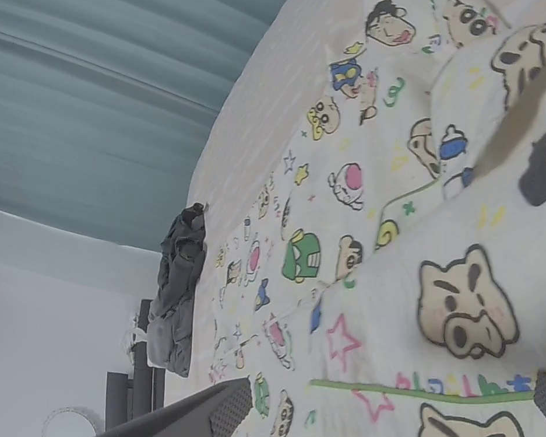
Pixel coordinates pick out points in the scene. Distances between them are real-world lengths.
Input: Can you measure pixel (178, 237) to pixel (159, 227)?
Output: That's roughly 189.4 cm.
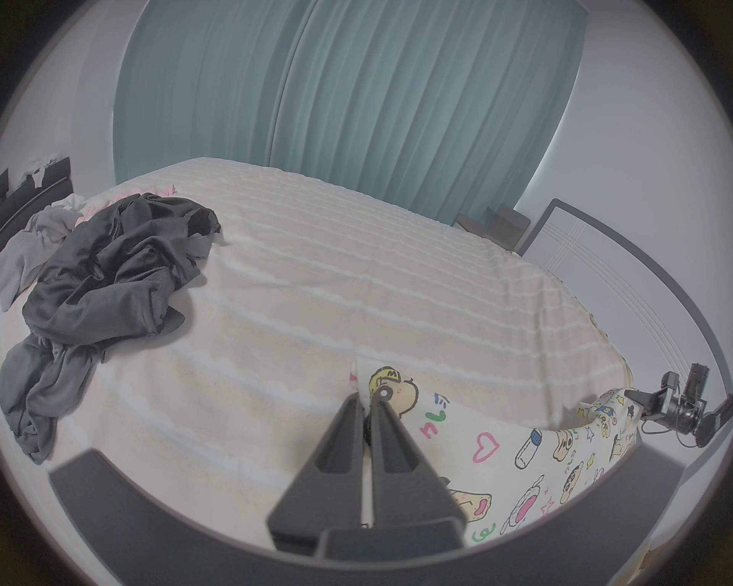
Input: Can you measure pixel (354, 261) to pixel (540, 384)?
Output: That's roughly 44.3 cm.
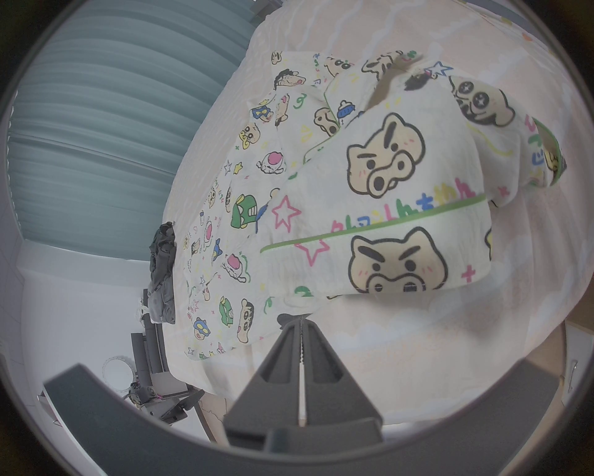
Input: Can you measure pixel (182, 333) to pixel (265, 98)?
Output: That's roughly 68.4 cm.
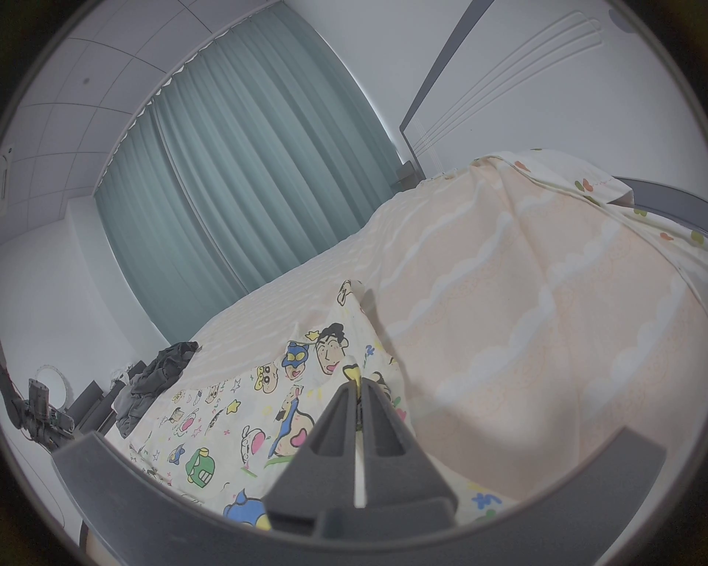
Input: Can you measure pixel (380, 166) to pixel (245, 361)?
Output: That's roughly 152.2 cm.
